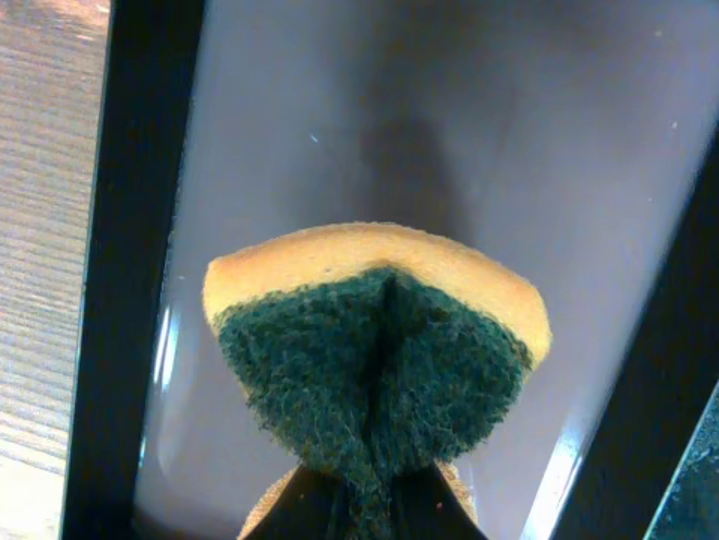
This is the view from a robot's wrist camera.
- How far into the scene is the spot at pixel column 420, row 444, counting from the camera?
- The distance from the camera to the spot at pixel column 420, row 444 is 3.0 inches.
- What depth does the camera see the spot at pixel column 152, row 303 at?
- The distance between the lens and the spot at pixel column 152, row 303 is 7.1 inches.
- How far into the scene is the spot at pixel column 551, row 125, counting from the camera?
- From the viewpoint of this photo, the spot at pixel column 551, row 125 is 6.3 inches away.
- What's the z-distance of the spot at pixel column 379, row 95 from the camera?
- The camera sees the spot at pixel column 379, row 95 at a depth of 6.4 inches.
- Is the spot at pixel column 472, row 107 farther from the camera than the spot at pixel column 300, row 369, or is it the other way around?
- Ranking the spot at pixel column 472, row 107 and the spot at pixel column 300, row 369 by depth, the farther comes out as the spot at pixel column 472, row 107.
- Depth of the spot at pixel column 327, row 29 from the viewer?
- Seen from the camera, the spot at pixel column 327, row 29 lies at a depth of 6.2 inches.
